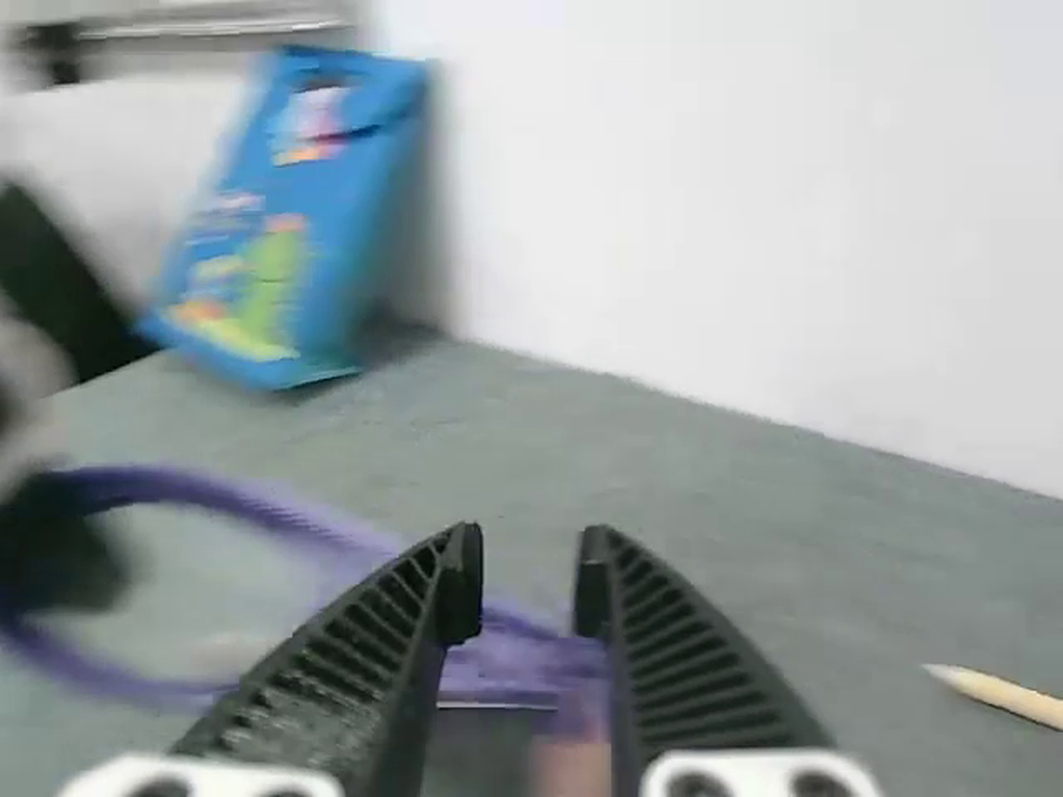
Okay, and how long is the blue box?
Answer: around 275 mm
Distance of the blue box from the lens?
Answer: around 564 mm
